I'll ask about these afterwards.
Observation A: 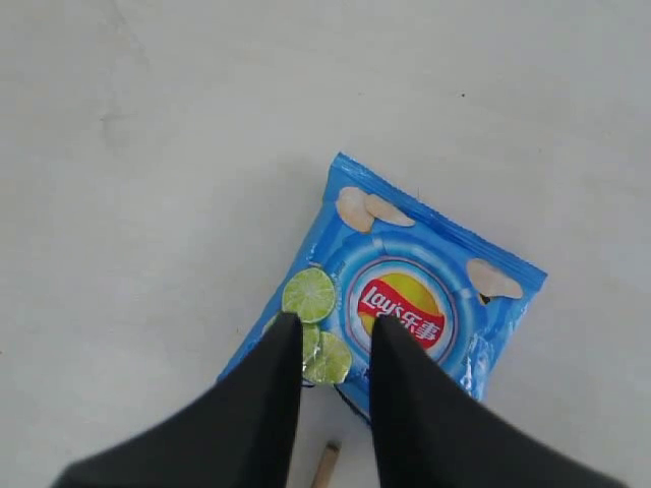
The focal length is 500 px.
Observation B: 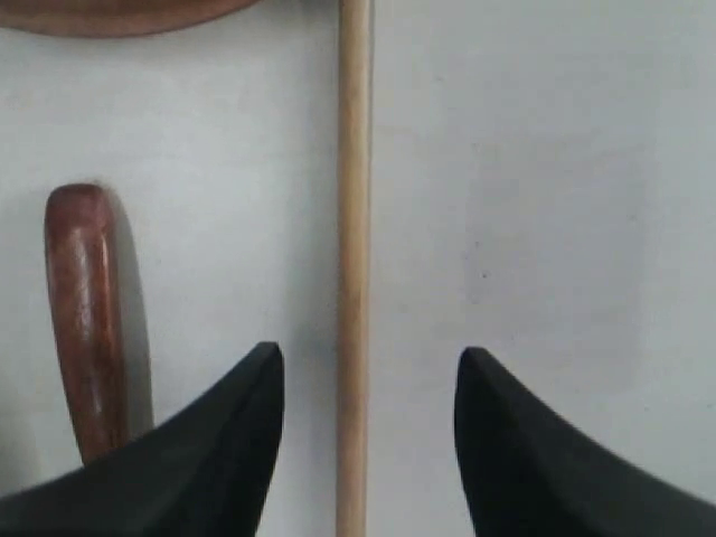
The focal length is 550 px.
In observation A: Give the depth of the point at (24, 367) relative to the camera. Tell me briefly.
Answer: 24.2 cm from the camera.
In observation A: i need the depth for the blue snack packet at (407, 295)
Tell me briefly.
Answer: 24.3 cm or so.
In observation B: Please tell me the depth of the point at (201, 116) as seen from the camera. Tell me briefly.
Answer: The depth is 13.6 cm.
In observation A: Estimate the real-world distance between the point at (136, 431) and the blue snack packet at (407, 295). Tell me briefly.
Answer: Roughly 14.6 cm in a straight line.
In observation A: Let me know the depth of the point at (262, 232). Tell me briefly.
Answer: I'd estimate 27.1 cm.
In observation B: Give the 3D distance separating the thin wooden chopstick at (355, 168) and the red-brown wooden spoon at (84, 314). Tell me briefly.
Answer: Roughly 7.2 cm.
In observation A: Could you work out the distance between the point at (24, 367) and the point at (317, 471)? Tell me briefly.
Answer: The distance is about 15.0 cm.
